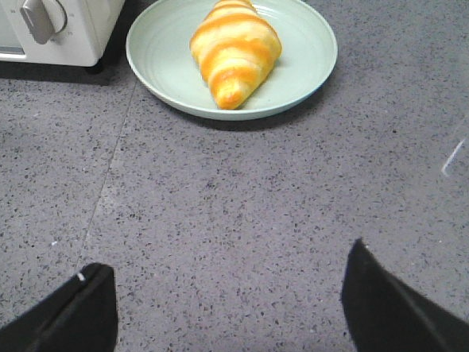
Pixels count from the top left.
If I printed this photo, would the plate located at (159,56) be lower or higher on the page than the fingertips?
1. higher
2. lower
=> 1
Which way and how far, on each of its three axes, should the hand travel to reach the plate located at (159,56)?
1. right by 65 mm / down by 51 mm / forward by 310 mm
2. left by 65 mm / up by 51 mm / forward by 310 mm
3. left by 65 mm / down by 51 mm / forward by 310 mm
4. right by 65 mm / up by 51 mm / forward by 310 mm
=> 2
